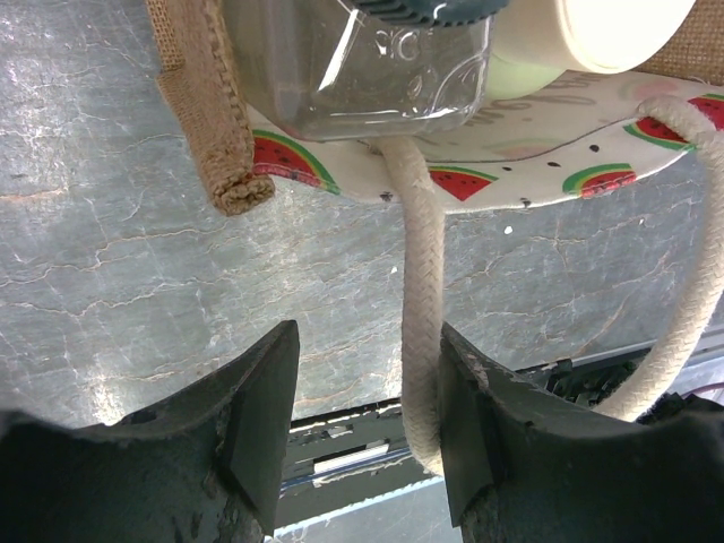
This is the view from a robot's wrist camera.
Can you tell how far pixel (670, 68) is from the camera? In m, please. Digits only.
0.191
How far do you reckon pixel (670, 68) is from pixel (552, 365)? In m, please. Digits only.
0.326
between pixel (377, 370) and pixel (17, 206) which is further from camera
pixel (377, 370)
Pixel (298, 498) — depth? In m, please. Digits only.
0.376
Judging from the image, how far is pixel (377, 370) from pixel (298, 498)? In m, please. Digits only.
0.137
